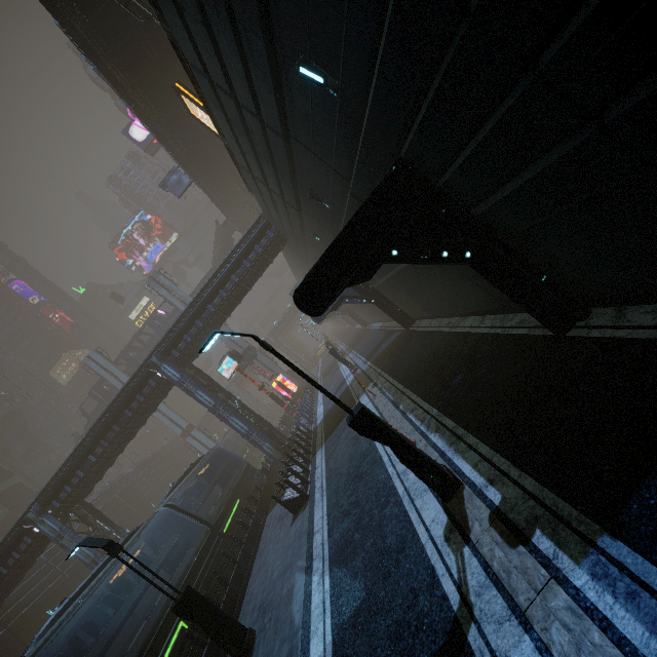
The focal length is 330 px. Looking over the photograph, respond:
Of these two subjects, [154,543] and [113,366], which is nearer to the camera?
[154,543]

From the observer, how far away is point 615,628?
325 centimetres

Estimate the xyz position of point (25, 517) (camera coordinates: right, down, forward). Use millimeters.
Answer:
(-21196, 13234, 22953)

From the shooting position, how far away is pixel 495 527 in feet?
16.9

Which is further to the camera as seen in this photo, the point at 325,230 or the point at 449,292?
the point at 325,230

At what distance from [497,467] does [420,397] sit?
504 cm

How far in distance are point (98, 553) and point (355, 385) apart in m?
21.7

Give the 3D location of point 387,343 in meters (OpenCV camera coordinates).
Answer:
(3.83, 0.97, 21.30)

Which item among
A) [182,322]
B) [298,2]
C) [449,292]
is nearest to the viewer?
[298,2]

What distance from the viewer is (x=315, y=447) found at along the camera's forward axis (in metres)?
19.0

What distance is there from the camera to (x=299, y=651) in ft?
24.0

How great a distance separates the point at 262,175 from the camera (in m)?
14.4

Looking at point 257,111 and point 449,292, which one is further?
point 449,292

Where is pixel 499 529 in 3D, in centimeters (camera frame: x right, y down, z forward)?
(263, 309, 505)

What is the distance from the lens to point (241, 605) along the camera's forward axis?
12.1 meters

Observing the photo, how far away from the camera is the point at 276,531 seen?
1461cm

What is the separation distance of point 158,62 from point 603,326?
28468 mm

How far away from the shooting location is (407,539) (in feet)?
22.2

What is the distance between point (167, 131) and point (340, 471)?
28.3m

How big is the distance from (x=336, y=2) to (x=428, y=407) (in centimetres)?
932

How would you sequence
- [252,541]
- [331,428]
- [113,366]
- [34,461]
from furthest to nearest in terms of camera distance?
1. [34,461]
2. [113,366]
3. [331,428]
4. [252,541]

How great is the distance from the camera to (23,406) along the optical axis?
67750mm

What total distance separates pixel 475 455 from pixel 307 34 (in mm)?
8463
